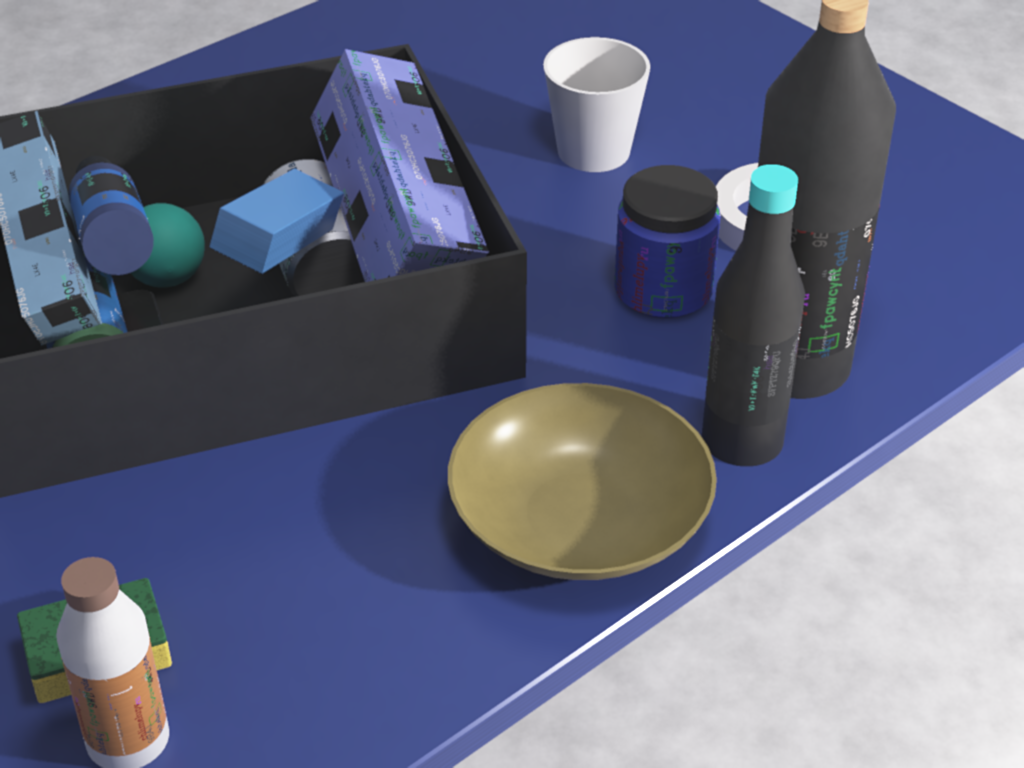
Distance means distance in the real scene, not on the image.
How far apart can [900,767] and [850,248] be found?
936 millimetres

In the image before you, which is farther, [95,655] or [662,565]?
[662,565]

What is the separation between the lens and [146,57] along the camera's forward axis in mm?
3086

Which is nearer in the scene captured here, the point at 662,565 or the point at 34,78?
the point at 662,565

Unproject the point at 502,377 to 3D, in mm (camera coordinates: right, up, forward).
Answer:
(-7, 5, 1317)

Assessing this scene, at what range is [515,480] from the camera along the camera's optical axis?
1.234 m

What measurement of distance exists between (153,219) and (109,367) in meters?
0.208

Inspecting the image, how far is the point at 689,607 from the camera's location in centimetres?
214.0

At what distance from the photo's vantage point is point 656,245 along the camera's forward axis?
1324 mm

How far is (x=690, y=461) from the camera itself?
3.995ft

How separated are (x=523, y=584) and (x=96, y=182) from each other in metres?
0.432

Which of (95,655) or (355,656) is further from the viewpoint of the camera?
(355,656)

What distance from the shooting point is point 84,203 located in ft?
4.113

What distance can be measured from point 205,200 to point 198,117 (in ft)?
0.272

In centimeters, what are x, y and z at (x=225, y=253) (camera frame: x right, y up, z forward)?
(-20.4, 9.3, 124.4)

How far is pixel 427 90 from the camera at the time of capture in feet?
4.619

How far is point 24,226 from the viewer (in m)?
1.261
